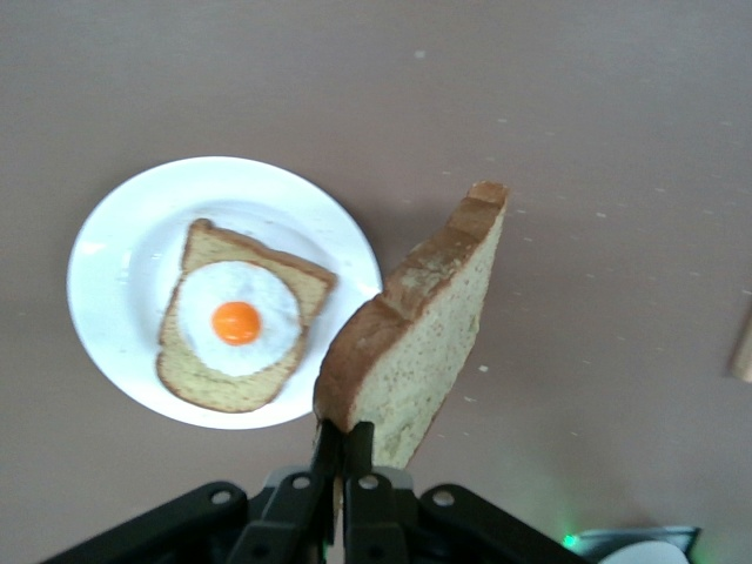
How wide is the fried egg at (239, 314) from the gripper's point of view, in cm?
8.9
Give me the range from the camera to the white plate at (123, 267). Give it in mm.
326
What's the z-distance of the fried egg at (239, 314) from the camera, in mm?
332
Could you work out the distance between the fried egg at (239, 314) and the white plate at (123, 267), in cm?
8.9
